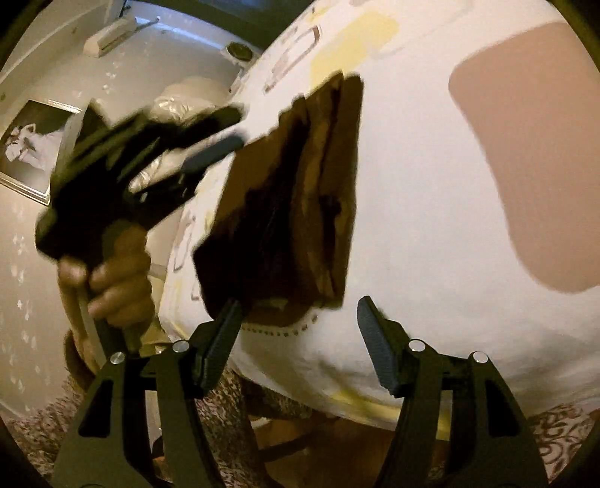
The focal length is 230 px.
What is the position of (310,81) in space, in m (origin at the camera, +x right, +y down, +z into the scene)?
(0.017, -0.258, 0.305)

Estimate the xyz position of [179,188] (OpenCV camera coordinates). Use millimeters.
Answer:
(-107, -48, 181)

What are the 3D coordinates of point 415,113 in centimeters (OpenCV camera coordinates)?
(8.1, -9.0, 12.9)

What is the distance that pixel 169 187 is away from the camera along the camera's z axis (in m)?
0.173

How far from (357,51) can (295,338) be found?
1.101 feet

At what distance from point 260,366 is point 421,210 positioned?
0.189 metres

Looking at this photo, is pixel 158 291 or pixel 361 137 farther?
pixel 158 291

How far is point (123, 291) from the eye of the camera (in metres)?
0.120

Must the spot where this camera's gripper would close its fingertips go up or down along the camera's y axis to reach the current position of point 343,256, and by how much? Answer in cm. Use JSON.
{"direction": "up", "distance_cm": 2.7}

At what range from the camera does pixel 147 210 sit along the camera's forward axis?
17.0 cm

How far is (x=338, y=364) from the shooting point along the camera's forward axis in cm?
12.5

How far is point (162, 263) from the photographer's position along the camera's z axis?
100.8cm

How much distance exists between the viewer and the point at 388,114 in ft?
0.497

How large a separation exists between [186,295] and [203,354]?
21.40 inches

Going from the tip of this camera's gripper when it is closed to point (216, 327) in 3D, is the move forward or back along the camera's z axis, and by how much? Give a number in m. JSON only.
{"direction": "back", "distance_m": 0.043}

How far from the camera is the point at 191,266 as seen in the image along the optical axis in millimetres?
579

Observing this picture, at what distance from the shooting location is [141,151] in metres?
0.112

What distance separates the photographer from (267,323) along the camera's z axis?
195 mm

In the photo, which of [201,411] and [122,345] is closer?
[122,345]

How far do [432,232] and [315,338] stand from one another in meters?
0.100

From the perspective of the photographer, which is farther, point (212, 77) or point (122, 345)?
point (212, 77)

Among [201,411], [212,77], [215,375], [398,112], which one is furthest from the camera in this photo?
[212,77]

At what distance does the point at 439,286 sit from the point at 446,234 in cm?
2.6

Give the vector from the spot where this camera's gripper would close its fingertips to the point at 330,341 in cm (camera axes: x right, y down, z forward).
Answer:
(1.9, 2.6, 0.6)

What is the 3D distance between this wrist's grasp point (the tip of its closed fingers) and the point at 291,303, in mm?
49

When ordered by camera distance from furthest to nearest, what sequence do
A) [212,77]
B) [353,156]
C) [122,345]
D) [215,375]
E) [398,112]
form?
[212,77] → [353,156] → [398,112] → [122,345] → [215,375]

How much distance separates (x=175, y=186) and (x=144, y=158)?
6.3 centimetres
